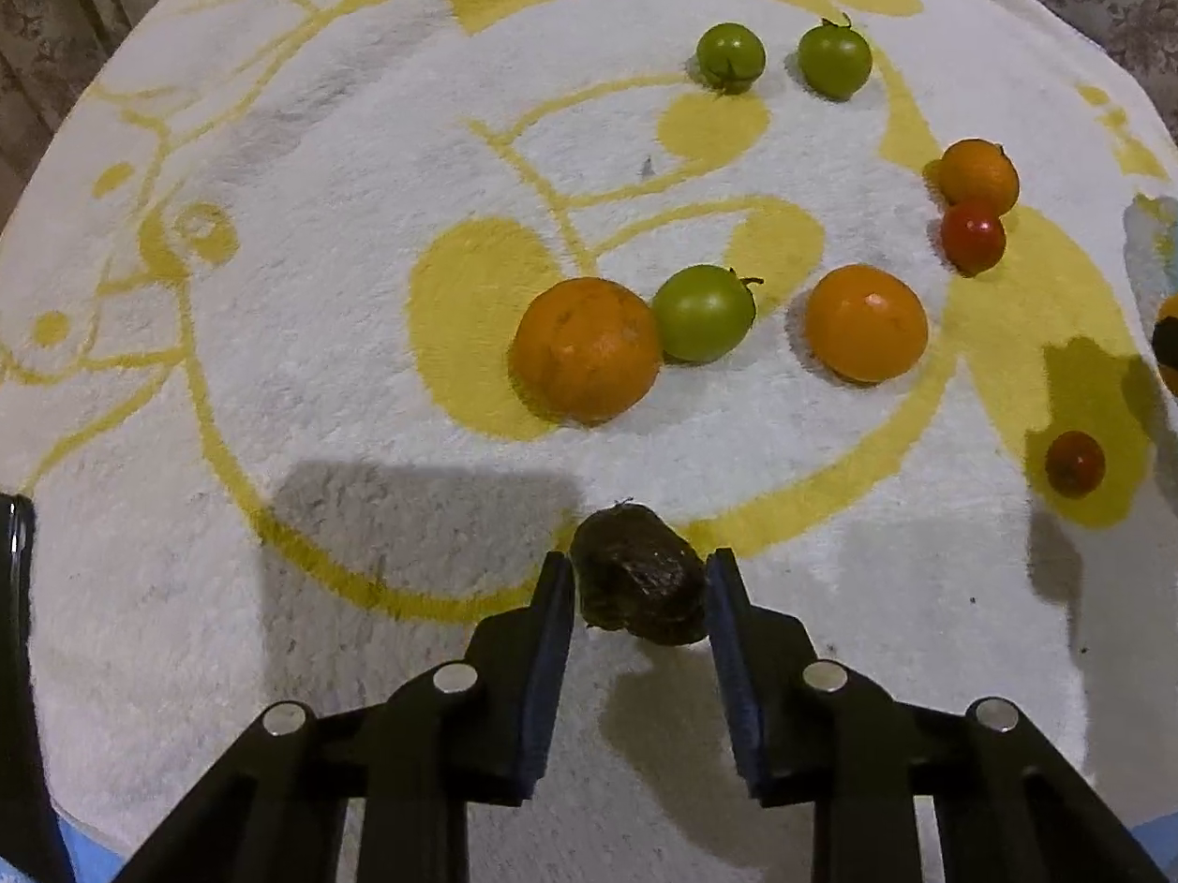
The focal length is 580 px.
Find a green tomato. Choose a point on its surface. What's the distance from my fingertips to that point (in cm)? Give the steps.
Where the fingertips would meet: at (637, 570), depth ≈ 13.1 cm
Green tomato: at (702, 308), depth ≈ 16.2 cm
Ahead = object depth - fingertip depth = 16.2 - 13.1 = 3.1 cm
Right of the fingertips ≈ 1.9 cm
Down from the fingertips ≈ -6.7 cm
Total distance = √(ahead² + right² + down²) = √(3.1² + 1.9² + (-6.7)²) = 7.6 cm
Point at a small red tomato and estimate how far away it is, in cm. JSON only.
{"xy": [973, 236], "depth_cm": 19.3}
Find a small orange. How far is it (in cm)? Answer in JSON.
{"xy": [864, 320], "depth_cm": 16.4}
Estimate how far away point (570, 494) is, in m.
0.16
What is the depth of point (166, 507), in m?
0.14
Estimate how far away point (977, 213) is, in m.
0.19
